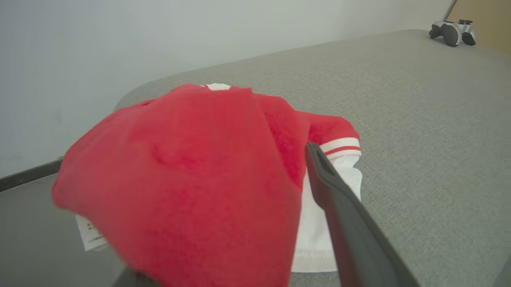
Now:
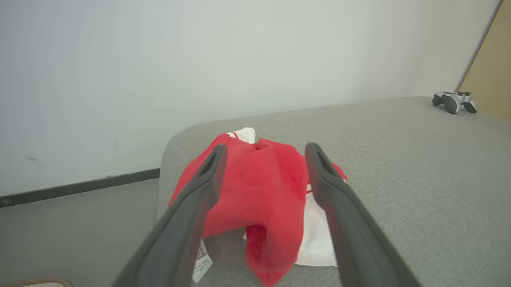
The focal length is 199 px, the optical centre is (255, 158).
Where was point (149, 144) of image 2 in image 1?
[102, 113]
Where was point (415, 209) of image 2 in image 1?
[437, 165]
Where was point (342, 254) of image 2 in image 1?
on the gripper
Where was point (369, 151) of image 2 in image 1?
[374, 96]
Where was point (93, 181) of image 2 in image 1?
[46, 165]
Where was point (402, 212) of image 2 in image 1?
[424, 171]
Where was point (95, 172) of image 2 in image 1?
[45, 155]
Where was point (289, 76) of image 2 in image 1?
[264, 9]
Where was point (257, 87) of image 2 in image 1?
[225, 26]
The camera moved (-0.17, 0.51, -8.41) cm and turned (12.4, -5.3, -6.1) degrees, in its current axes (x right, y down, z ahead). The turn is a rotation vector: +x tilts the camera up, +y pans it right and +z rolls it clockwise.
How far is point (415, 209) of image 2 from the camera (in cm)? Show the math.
In image 1: (437, 165)
Lens distortion: small
Corrected for the turn = (437, 165) rotated by (-12.4, 5.3, 6.1) degrees = (479, 236)
Disparity in x = 479 - 415 = 64 px
Pixels from centre = 479 - 255 = 224 px
Depth = (focal length × move right - pixels from centre × move ahead) / disparity = (199 × (-0.17) - 224 × (-8.41)) / 64 = (-33.83 - (-1883.84)) / 64 = 1850.01 / 64 = 28.9 cm
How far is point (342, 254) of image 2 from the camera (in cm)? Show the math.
In image 1: it moves with the camera, so can't triangulate
Depth by eye ≈ 6.7 cm
